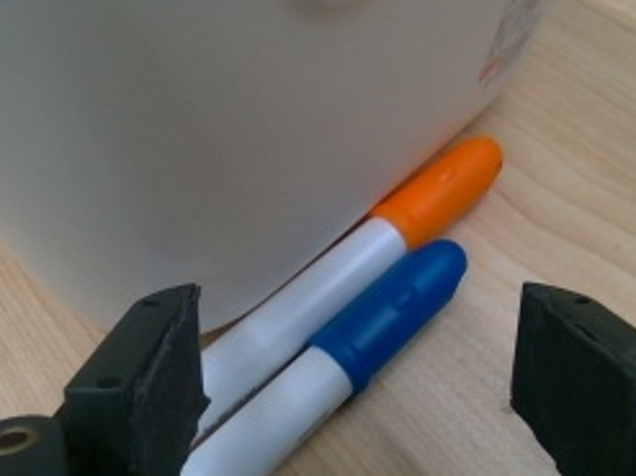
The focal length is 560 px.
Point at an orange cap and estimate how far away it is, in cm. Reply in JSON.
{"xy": [441, 189], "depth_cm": 15.0}
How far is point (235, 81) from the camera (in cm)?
7.5
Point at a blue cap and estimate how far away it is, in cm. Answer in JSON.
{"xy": [397, 312], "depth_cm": 13.2}
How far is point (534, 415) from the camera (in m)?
0.091
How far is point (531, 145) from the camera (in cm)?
18.1
